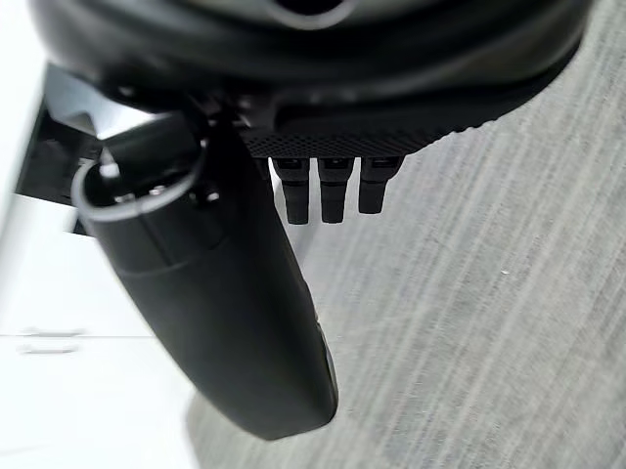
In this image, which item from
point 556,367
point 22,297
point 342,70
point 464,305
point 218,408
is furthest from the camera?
point 22,297

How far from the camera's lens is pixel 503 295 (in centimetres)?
55.1

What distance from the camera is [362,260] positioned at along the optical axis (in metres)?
0.795

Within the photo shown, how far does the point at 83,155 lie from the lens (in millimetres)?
781

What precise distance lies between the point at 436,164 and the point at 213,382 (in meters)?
0.744

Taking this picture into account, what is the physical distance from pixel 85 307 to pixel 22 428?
1.294 ft

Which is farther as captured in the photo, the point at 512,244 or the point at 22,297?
the point at 22,297

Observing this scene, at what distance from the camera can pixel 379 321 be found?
2.351ft

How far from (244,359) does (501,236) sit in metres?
0.639

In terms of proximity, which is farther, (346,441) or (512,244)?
(346,441)

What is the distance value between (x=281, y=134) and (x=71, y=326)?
3.635ft

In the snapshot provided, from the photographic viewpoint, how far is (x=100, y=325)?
91.1 cm

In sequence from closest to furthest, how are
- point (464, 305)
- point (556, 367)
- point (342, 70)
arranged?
point (342, 70) < point (556, 367) < point (464, 305)

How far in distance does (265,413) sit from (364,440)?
744mm

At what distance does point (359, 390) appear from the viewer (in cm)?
71.0

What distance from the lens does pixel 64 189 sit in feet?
2.534

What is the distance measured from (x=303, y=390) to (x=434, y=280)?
2.083 feet

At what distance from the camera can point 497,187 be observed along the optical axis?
1.977 feet

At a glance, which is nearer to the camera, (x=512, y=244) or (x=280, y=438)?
(x=280, y=438)

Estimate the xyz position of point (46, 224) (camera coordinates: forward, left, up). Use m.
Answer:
(0.772, 0.710, 0.036)

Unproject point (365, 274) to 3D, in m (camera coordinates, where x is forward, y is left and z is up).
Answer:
(0.776, -0.127, -0.095)

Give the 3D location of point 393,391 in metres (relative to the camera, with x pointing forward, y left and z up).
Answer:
(0.653, -0.169, -0.340)

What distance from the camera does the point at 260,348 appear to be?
2.39 inches
